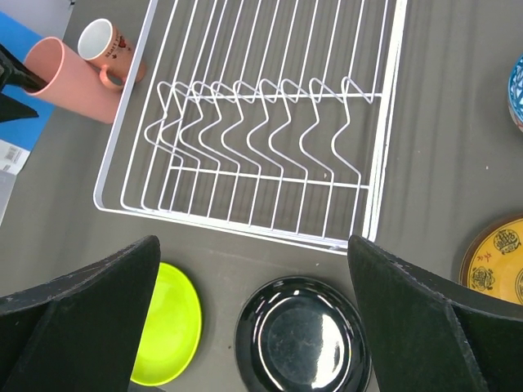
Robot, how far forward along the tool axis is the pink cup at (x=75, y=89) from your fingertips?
Around 33.3 cm
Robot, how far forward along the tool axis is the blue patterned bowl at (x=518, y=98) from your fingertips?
Around 17.0 cm
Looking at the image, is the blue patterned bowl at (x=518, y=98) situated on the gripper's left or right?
Right
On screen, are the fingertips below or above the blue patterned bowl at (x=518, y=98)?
Below
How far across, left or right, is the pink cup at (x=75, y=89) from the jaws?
Left: 26.2 cm
